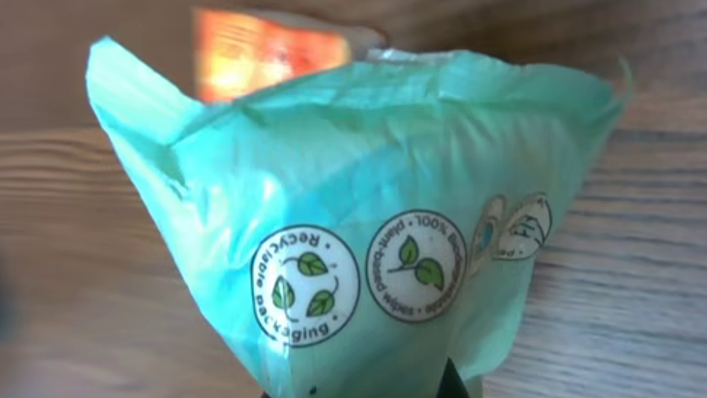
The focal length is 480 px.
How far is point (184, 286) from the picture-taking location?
0.816ft

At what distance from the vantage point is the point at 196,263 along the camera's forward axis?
7.2 cm

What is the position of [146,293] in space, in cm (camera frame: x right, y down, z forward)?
(-11.9, 5.5, 27.0)

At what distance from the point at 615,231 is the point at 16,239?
0.372m

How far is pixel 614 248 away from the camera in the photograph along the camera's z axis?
0.137m

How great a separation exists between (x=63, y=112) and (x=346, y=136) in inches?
9.49

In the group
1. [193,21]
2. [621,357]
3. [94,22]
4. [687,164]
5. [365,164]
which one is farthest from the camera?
[94,22]

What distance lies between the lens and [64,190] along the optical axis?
27.9 centimetres

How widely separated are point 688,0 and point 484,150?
77 millimetres

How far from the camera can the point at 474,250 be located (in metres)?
0.076

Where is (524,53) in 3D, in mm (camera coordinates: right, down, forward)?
(47, -40, 133)

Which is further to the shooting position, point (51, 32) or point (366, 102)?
point (51, 32)

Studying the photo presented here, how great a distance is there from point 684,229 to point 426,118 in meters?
0.093

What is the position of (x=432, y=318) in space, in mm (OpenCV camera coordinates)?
(12, 18, 70)

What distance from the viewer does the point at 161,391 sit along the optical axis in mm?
298

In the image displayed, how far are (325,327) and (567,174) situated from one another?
57 mm

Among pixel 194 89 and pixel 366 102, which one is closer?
pixel 366 102

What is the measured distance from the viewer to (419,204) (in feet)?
0.230

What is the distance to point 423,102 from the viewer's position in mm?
82

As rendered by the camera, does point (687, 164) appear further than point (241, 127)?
Yes

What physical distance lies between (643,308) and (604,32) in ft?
0.260

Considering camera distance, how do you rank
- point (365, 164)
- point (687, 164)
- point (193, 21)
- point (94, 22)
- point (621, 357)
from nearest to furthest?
point (365, 164) < point (687, 164) < point (621, 357) < point (193, 21) < point (94, 22)

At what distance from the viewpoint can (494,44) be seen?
13.6 cm
